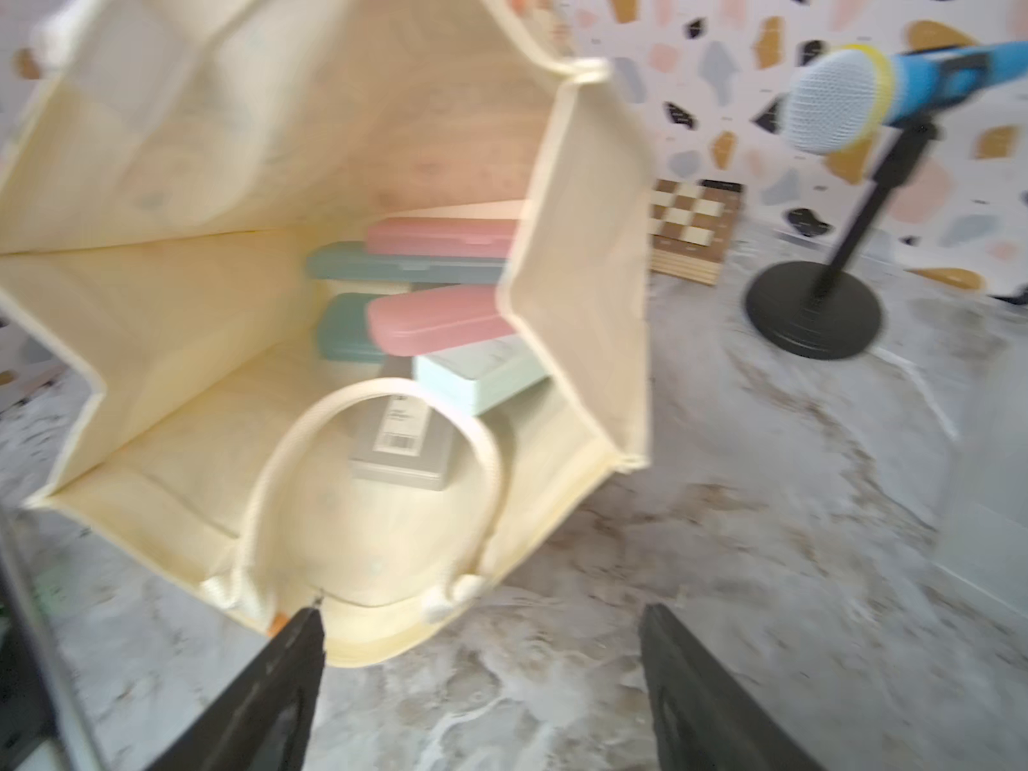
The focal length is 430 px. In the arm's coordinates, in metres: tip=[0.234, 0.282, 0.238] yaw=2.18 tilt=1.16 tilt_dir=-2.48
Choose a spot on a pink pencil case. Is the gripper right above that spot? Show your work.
Pink pencil case: pixel (425, 236)
Spot straight below the gripper: (526, 720)
Gap right in the image ≈ -0.061 m
Gap up in the image ≈ 0.288 m
Image right, in the arm's axes = (cos(yaw), sin(yaw)) = (cos(2.18), sin(2.18)) = (-0.572, 0.820)
Image up, in the arm's axes = (-sin(yaw), cos(yaw)) = (-0.820, -0.572)
Move = gap right × image right + gap up × image up = -0.061 × (-0.572, 0.820) + 0.288 × (-0.820, -0.572) = (-0.201, -0.215) m
Target = tip + move = (0.234, 0.282) + (-0.201, -0.215) = (0.033, 0.067) m
Length of the move = √((-0.201)² + (-0.215)²) = 0.294 m
Lined up (within 0.02 m)? 0.294 ≥ 0.02, so no
